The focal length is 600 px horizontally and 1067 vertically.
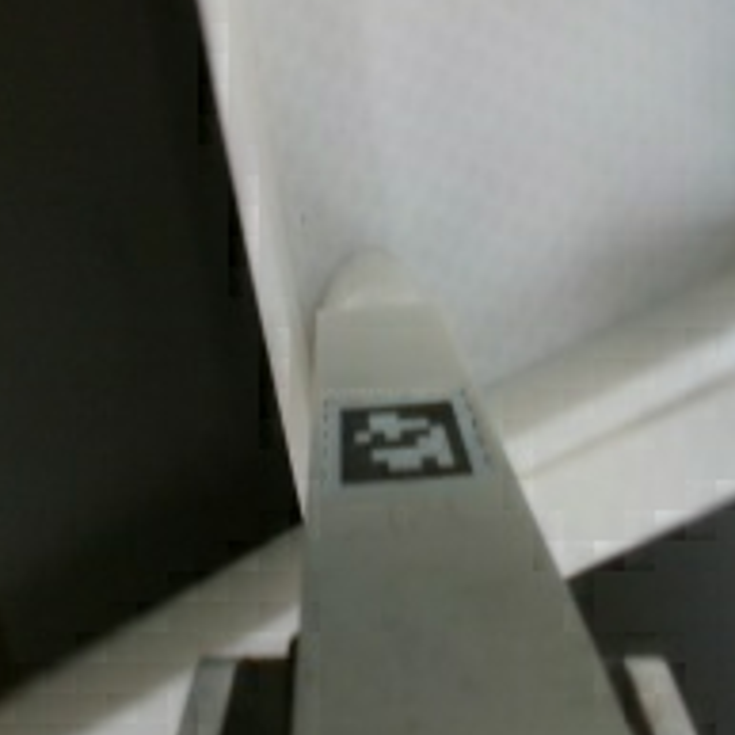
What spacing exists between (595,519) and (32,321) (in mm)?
166

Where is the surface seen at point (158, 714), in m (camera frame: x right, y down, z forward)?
(-0.059, 0.055, 0.172)

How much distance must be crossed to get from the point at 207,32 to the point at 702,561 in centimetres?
18.2

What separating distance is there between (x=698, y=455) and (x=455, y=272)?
7.3cm

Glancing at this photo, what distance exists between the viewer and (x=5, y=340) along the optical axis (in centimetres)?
18.2

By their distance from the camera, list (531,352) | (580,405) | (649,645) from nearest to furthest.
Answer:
(580,405)
(531,352)
(649,645)

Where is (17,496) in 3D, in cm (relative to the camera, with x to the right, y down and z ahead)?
(-10.9, 2.3, 19.1)

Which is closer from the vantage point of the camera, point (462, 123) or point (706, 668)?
point (462, 123)

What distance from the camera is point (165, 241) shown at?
0.585ft

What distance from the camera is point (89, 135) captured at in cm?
17.3

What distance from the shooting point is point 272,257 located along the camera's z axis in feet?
0.502

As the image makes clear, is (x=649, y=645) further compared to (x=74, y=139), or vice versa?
(x=649, y=645)

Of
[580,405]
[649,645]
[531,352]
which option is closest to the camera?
[580,405]

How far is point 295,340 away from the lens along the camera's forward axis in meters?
0.163

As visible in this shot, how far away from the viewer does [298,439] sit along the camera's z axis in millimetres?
162

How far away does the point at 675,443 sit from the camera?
0.536 feet

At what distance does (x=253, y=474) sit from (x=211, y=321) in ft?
0.099

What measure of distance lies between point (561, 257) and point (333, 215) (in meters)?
0.069

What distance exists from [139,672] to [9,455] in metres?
0.055

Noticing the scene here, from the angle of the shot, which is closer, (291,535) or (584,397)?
(584,397)

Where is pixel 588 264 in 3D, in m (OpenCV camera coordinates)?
(0.067, -0.018, 0.181)

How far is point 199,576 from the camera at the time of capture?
0.197m

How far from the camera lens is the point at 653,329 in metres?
0.173
